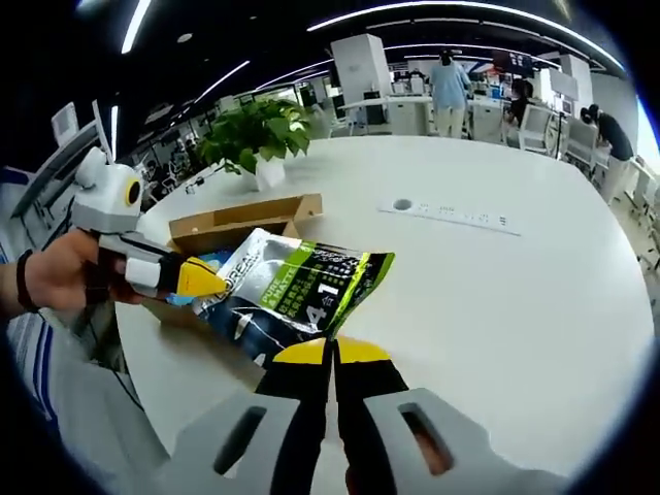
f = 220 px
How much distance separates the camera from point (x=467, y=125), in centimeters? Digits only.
198.8
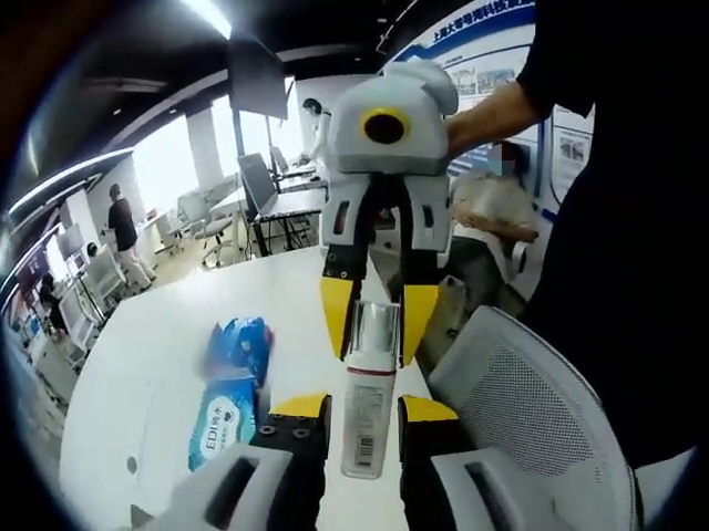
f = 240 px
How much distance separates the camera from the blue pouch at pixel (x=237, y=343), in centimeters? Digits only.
35.6
